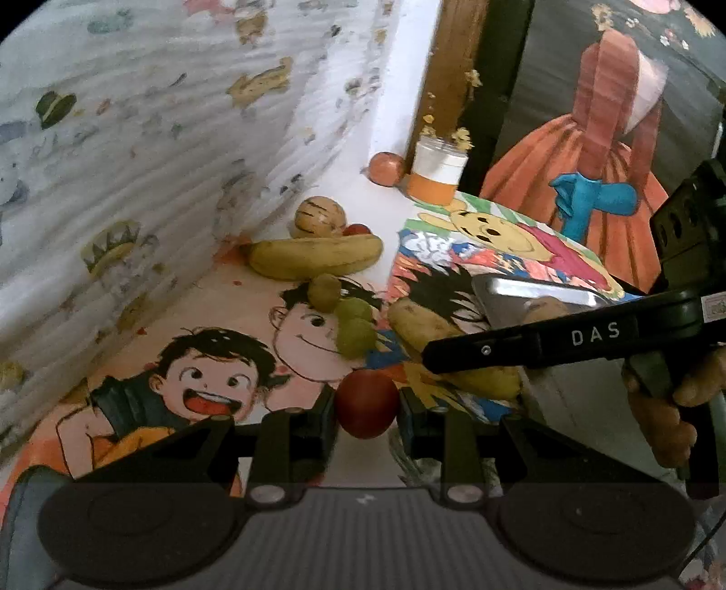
Pick the nearer of pixel (188, 141) and pixel (404, 86). Reply in plain English.
=> Between pixel (188, 141) and pixel (404, 86), the one more in the foreground is pixel (188, 141).
From this vantage point, how far off is pixel (509, 551)? [metres] Reply in plain English.
=> Along the camera's viewing axis, pixel (509, 551) is 0.041 metres out.
How far away from the viewer does pixel (585, 130) sit? [metres] Reply in plain English.
=> The camera sees pixel (585, 130) at a depth of 0.575 metres.
what is distance of pixel (125, 187) to the camera
[metres] Reply in plain English.
=> Seen from the camera, pixel (125, 187) lies at a depth of 0.116 metres.
camera to pixel (240, 420) longer than camera to pixel (94, 296)?
=> Yes
Quick check: how far is pixel (404, 86) from pixel (125, 187)? [metres] Reply in plain English.
=> The real-world distance between pixel (404, 86) and pixel (125, 187) is approximately 0.542 metres.
